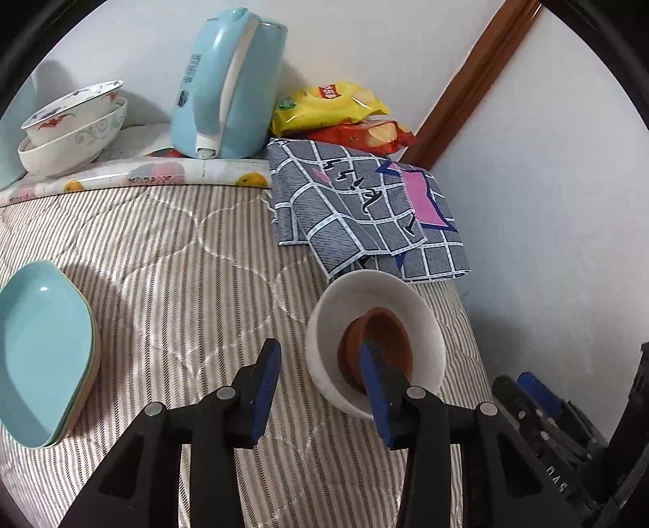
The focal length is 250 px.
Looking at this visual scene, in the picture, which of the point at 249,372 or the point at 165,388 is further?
the point at 165,388

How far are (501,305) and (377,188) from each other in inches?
12.34

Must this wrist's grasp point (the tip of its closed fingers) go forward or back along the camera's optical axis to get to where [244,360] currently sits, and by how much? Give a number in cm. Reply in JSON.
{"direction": "forward", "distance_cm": 5.8}

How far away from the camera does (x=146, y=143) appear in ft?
0.880

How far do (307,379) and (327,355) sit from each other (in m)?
0.044

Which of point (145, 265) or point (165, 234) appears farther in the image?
point (165, 234)

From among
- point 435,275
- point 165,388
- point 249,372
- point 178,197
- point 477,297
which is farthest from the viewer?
point 477,297

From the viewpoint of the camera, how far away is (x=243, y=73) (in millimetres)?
196

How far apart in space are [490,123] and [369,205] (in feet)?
1.186

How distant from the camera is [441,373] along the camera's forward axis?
18.0 cm

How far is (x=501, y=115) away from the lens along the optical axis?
0.303m

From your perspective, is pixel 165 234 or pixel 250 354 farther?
pixel 165 234

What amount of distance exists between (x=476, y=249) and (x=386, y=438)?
47.1cm

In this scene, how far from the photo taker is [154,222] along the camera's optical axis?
216 millimetres

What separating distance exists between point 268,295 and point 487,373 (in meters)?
0.437

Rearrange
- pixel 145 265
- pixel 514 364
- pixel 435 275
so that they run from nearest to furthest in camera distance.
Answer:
pixel 145 265 → pixel 435 275 → pixel 514 364

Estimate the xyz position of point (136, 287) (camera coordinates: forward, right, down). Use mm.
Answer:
(179, -164, 5)

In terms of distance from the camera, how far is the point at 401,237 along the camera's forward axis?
28.9 centimetres

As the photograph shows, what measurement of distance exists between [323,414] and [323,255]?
0.136 metres

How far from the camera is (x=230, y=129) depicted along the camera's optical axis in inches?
9.70

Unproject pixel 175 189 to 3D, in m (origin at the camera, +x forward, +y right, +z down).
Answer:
(0.247, -0.174, -0.111)

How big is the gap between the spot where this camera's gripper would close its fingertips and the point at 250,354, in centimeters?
8.8

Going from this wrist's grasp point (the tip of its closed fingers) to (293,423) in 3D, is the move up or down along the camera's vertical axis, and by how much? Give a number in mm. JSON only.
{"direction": "down", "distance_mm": 77}

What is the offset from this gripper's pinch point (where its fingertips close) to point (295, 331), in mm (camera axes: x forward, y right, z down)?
(87, -22, 9)

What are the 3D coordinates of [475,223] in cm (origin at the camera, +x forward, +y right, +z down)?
(41.6, 30.7, -11.6)

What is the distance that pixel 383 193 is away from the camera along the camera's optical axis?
0.297m

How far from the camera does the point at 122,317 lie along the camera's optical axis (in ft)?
0.529
